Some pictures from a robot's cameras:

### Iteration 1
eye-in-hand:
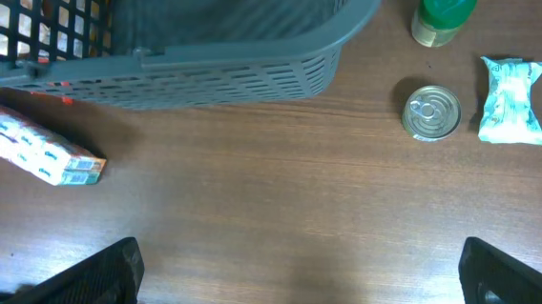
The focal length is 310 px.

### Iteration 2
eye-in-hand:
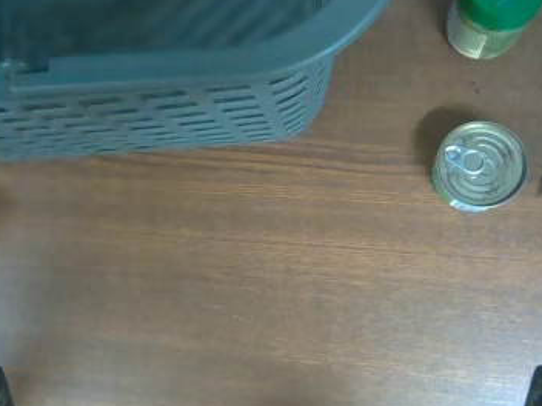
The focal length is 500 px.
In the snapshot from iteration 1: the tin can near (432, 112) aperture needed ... 7.8 cm.
